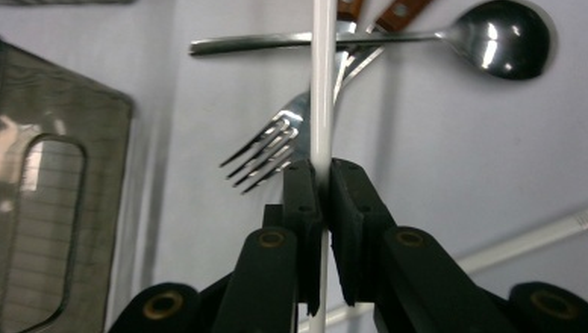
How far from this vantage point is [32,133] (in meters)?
0.131

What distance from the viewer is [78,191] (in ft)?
0.514

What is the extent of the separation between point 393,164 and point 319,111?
0.077 meters

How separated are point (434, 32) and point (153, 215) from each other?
0.565 ft

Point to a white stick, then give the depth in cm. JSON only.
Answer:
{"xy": [532, 238], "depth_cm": 14.6}

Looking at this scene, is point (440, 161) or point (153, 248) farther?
point (153, 248)

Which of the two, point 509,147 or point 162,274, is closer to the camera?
point 509,147

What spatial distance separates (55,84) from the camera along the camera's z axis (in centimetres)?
13.9

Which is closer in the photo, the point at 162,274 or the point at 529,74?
the point at 529,74

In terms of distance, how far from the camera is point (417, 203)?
15.7 cm

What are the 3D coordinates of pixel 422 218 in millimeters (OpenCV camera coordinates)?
(61, 25, 156)

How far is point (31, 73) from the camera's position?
0.421 ft

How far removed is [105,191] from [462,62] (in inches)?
7.58

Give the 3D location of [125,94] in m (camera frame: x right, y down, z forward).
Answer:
(-0.098, -0.042, 0.189)

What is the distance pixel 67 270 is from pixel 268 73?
138 mm

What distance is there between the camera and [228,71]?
0.594ft

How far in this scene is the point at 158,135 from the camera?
18.8cm

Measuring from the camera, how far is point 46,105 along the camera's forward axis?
0.136 meters
